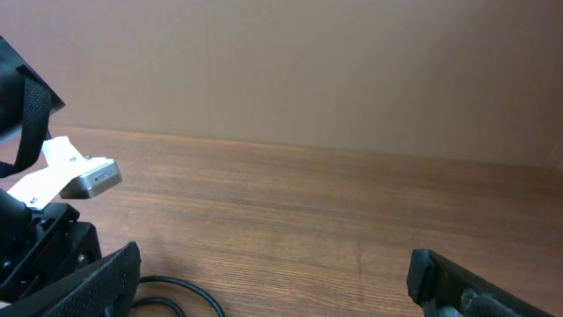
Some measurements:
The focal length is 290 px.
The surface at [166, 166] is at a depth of 52.7 cm.
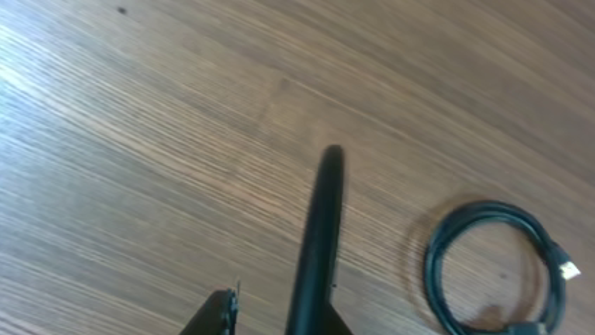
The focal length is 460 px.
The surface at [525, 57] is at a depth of 40.1 cm.
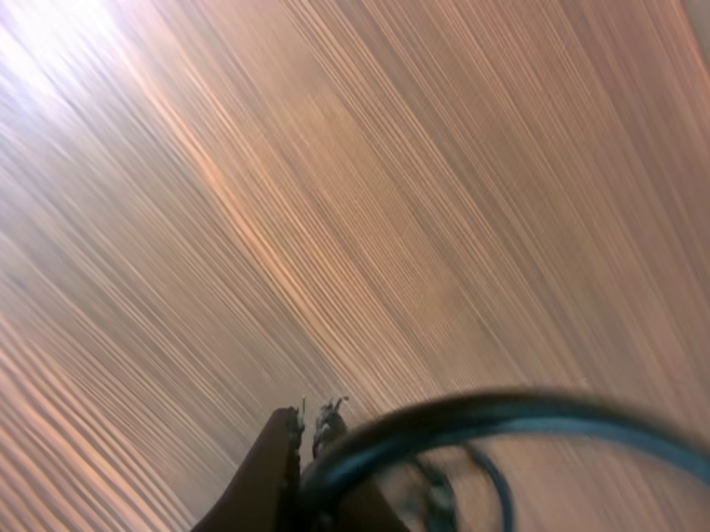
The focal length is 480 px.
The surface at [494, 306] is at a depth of 35.1 cm.
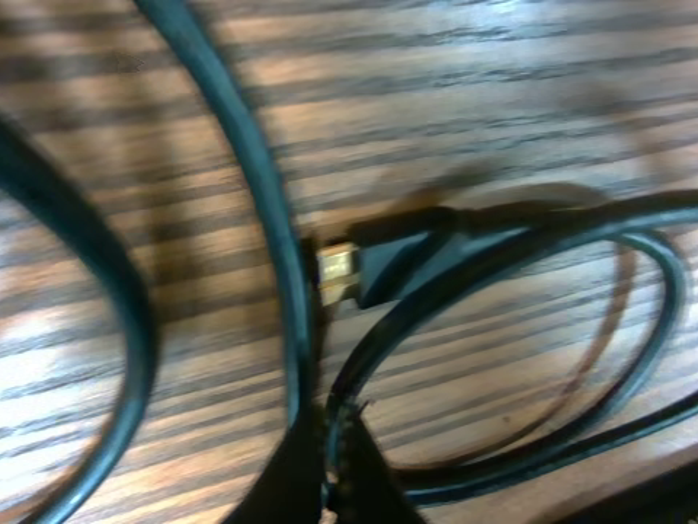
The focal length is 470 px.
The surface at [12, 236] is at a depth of 6.4 cm.
